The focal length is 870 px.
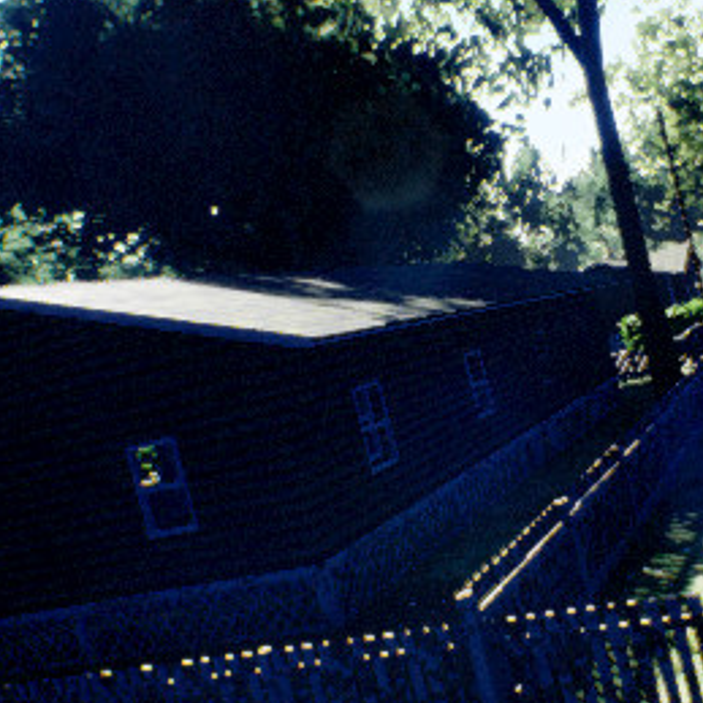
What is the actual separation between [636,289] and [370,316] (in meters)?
13.7

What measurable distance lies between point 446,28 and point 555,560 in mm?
24926

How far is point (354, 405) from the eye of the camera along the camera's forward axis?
623 inches

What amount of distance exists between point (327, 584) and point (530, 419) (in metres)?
10.3

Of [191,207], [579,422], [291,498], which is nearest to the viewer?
[291,498]

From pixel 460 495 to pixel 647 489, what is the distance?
4.70 metres

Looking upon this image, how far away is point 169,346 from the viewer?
15.0m

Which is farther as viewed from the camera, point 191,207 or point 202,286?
point 191,207

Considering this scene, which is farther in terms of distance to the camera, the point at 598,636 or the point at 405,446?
the point at 405,446

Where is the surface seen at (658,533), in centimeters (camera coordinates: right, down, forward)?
(506, 302, 1368)

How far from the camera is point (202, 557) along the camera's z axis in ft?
49.8

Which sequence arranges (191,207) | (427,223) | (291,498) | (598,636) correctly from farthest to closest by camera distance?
1. (427,223)
2. (191,207)
3. (291,498)
4. (598,636)

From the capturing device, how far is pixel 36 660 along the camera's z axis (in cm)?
1826

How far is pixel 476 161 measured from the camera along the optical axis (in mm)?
41222

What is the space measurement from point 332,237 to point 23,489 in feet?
75.5

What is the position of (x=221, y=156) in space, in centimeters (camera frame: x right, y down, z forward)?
(-464, -750, 3510)

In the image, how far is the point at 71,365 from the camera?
16048 mm

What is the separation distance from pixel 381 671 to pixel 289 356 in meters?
6.57

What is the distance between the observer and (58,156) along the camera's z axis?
37052 mm

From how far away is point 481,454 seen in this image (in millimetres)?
19796

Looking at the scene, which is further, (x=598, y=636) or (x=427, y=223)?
(x=427, y=223)

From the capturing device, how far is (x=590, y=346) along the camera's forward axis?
29.5m

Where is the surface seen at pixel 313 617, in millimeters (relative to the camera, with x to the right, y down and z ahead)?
(-506, 4457, 15212)
